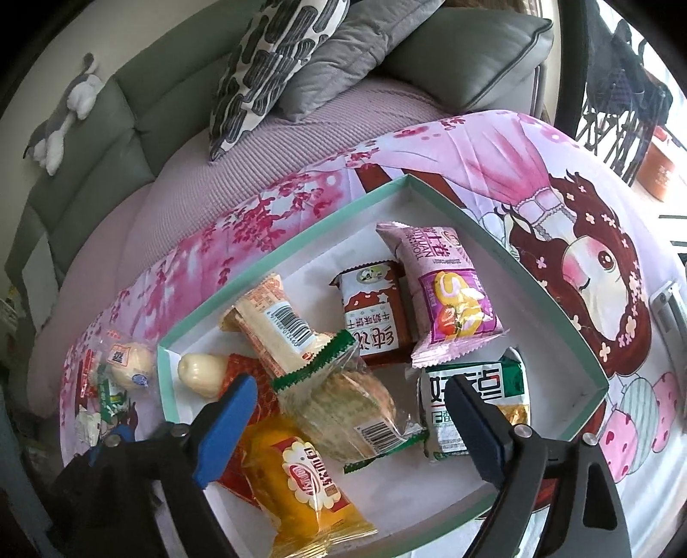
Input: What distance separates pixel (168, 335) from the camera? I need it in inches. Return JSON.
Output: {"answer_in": 8.3}
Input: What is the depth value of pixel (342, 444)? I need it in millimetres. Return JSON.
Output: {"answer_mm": 130}
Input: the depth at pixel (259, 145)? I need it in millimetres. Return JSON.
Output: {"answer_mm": 360}
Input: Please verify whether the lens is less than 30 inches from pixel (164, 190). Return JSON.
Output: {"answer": true}
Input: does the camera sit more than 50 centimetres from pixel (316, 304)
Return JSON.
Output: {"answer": false}
